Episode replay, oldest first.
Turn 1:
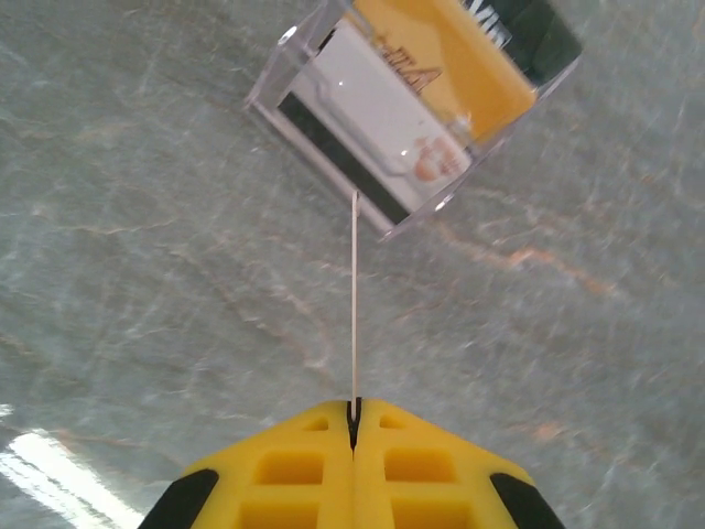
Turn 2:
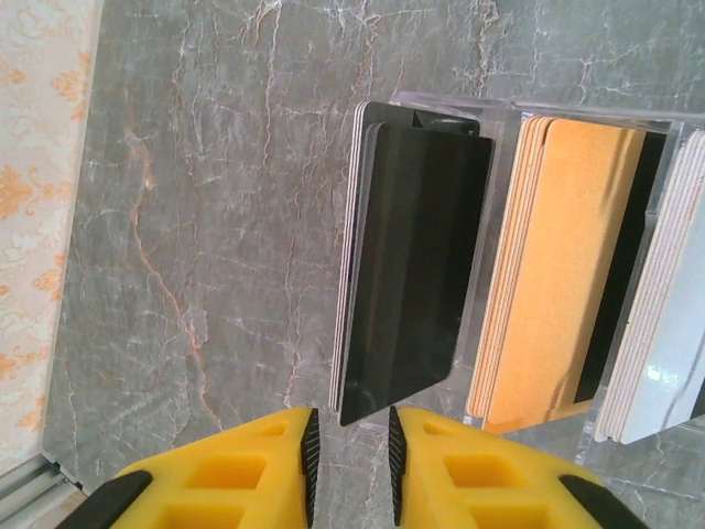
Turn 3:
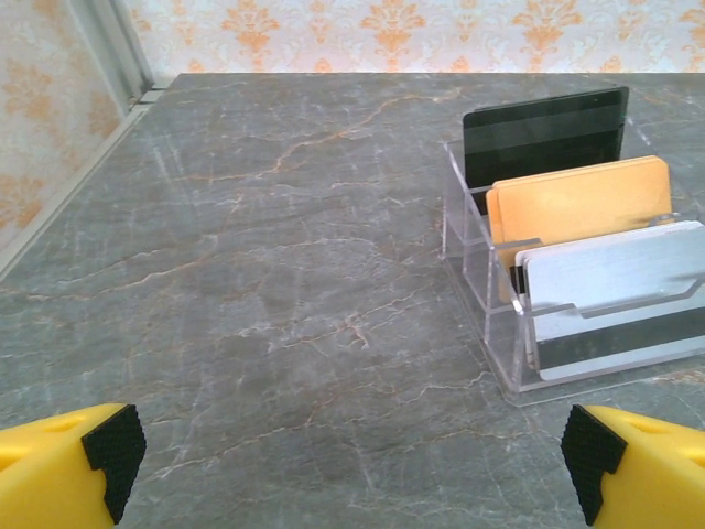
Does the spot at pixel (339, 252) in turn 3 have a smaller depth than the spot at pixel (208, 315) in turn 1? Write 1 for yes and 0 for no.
0
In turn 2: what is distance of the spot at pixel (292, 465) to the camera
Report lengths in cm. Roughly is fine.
7cm
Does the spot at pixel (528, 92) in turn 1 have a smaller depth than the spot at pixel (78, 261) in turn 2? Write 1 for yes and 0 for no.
1
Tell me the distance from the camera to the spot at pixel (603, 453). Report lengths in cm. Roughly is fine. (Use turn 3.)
8cm
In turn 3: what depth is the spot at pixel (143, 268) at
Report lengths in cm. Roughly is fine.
27cm
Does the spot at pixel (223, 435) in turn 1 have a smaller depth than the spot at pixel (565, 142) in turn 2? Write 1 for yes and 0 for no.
0
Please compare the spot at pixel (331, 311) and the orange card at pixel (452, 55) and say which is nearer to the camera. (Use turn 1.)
The orange card at pixel (452, 55)
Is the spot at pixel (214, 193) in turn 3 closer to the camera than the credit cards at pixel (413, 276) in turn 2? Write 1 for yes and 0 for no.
0
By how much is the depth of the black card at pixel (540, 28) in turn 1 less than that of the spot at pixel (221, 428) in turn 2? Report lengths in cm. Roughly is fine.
6cm
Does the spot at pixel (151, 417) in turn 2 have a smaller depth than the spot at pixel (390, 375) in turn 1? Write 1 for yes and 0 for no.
0
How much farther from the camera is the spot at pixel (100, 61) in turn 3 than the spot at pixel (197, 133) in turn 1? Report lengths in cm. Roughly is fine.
22cm
